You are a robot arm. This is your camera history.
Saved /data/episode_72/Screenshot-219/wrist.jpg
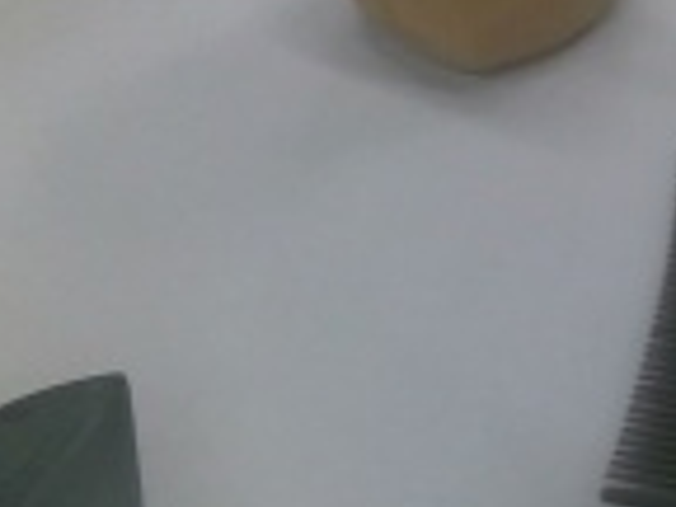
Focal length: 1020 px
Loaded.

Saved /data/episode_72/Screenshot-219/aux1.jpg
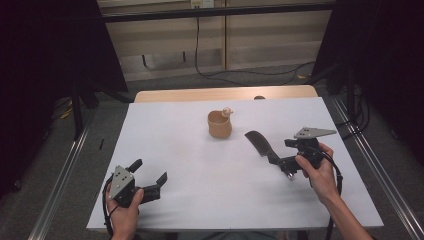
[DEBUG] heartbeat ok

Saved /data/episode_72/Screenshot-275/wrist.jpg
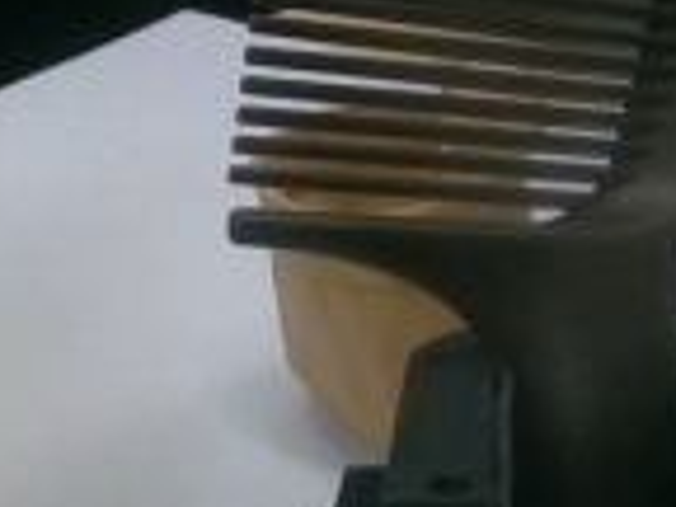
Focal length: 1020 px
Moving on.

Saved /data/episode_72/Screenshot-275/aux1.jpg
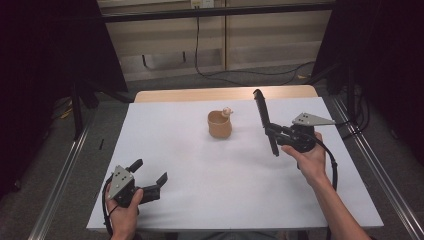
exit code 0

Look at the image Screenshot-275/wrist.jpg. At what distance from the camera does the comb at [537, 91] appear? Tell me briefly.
Close to 8.7cm.
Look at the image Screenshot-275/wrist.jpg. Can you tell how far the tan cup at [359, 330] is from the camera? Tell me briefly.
Close to 26.1cm.
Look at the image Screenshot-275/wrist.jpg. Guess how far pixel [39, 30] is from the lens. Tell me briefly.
100.0cm, roughly.
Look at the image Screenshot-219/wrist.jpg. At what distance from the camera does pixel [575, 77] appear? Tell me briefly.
About 26.8cm from the camera.
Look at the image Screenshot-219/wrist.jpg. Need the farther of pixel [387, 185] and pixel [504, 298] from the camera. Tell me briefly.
I'd go with pixel [387, 185].
